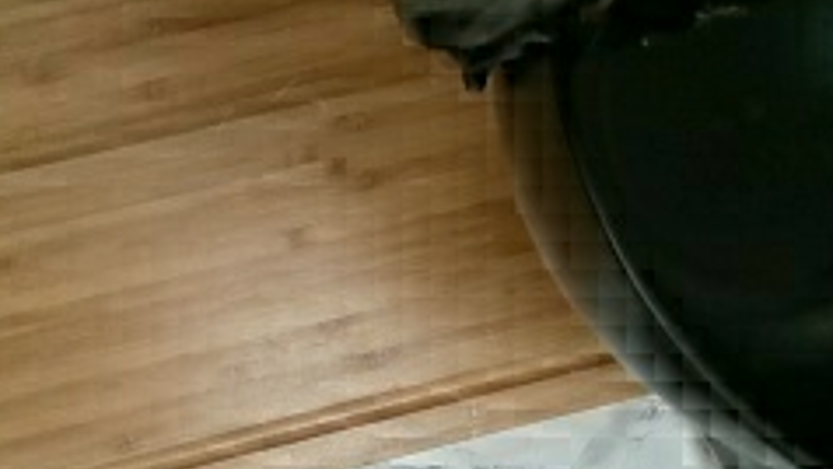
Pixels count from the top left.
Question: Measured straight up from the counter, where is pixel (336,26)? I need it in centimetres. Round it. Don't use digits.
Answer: Two centimetres.

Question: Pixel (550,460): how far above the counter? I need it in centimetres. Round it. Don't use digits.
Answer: Zero centimetres.

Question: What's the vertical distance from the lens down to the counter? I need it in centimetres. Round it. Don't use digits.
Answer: Forty-two centimetres.

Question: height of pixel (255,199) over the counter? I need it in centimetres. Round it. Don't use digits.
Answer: Two centimetres.

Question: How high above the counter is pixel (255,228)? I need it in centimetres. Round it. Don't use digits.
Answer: Two centimetres.

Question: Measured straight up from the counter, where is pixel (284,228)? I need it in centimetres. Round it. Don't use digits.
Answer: Two centimetres.

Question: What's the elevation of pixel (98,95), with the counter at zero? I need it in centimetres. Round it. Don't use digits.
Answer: Two centimetres.

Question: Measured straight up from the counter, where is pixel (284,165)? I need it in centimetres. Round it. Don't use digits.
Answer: Two centimetres.

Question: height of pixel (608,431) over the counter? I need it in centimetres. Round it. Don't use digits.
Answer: Zero centimetres.

